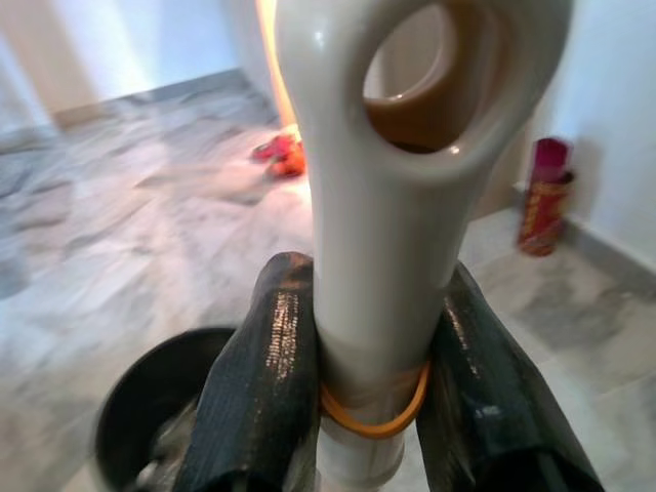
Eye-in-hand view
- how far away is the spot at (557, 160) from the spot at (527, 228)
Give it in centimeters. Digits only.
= 19.3
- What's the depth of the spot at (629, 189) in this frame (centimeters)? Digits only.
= 89.6
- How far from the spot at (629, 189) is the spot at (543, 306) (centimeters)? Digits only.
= 31.2
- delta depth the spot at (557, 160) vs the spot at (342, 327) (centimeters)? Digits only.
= 87.0
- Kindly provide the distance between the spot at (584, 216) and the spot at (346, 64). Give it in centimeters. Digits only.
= 115.6
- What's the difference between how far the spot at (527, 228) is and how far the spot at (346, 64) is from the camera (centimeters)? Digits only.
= 100.2
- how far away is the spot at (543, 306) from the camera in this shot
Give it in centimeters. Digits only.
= 96.2
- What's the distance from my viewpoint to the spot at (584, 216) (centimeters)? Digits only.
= 102.5
